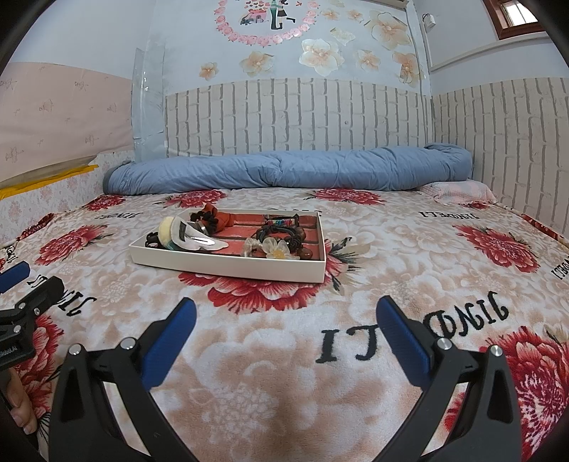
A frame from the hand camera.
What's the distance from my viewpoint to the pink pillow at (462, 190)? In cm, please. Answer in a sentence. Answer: The pink pillow at (462, 190) is at a depth of 72.9 centimeters.
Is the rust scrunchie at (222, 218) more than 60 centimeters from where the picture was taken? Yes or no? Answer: No.
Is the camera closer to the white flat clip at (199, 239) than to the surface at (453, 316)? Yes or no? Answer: No.
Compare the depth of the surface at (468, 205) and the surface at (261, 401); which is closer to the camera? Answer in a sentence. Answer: Looking at the surface at (468, 205) and the surface at (261, 401), the camera sits closer to the surface at (261, 401).
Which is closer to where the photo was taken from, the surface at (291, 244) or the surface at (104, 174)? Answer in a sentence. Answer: Comparing the surface at (291, 244) with the surface at (104, 174), the nearer to the camera is the surface at (291, 244).
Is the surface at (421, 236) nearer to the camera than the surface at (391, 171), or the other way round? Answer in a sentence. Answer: Depth-wise, of the surface at (391, 171) and the surface at (421, 236), the nearer is the surface at (421, 236).
